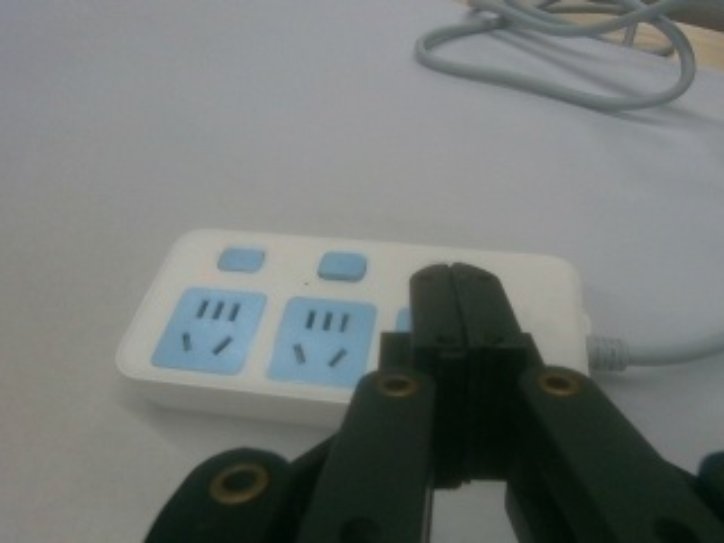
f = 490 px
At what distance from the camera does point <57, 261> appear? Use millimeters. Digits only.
250
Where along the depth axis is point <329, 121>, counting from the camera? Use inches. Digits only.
11.7
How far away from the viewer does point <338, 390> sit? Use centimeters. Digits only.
16.3
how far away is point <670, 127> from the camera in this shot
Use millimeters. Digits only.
269
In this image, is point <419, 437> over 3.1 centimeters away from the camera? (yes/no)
yes
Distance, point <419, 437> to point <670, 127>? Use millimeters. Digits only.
289
